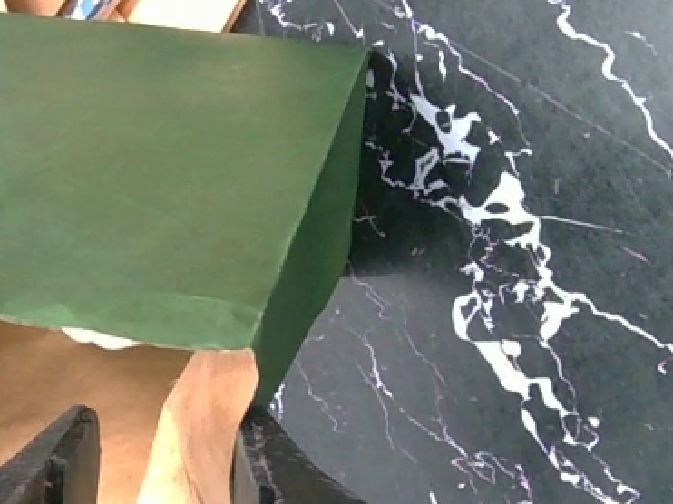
- Which would the camera see as farther away: point 234,184 or point 410,405?
- point 410,405
- Which would the camera see as farther away: point 610,98 or point 49,140?
- point 610,98
- Which would the camera see as farther away: point 530,370 or point 126,419?
- point 530,370
- Camera distance of point 467,481?
- 37.2 centimeters
- How far is point 49,140 located from point 410,405?
- 24.1 centimeters
- What's the length of the vector from point 234,184 to point 610,98?
- 18.3 centimeters
